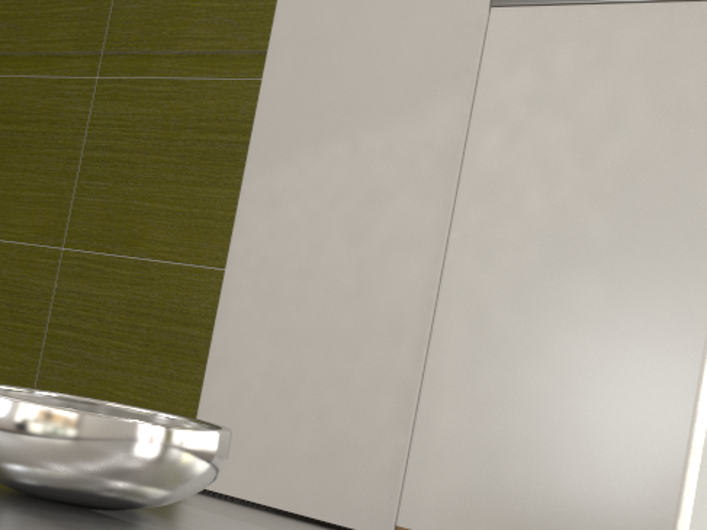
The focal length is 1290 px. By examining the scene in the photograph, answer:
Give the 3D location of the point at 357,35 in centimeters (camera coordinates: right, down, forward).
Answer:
(1, -46, 263)

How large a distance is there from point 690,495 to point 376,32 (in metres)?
1.11

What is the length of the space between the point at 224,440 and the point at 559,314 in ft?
3.28

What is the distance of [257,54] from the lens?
2.78m

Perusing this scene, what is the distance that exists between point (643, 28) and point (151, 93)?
1.19 meters

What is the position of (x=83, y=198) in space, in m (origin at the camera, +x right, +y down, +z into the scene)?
(-0.63, -0.16, 3.03)

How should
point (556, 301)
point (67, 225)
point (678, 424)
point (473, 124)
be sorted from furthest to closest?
point (67, 225) > point (473, 124) > point (556, 301) > point (678, 424)

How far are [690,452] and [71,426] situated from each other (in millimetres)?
1153

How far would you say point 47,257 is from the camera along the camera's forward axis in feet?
10.0

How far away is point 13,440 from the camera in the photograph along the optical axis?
1275 mm

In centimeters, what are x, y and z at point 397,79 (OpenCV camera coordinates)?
(9, -37, 255)

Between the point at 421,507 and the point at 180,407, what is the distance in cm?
64

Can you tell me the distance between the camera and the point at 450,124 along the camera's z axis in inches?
96.7

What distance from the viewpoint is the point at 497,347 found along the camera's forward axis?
2.31m

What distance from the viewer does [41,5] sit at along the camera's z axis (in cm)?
325

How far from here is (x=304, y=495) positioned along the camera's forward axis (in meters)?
2.49

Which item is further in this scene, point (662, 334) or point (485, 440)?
point (485, 440)

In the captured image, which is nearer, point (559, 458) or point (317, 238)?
point (559, 458)

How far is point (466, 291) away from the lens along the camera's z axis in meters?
2.37

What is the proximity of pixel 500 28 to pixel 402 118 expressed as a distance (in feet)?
0.84

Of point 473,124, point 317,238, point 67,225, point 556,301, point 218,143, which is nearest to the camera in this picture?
point 556,301

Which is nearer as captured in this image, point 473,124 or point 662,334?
point 662,334

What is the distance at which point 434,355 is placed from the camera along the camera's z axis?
93.8 inches
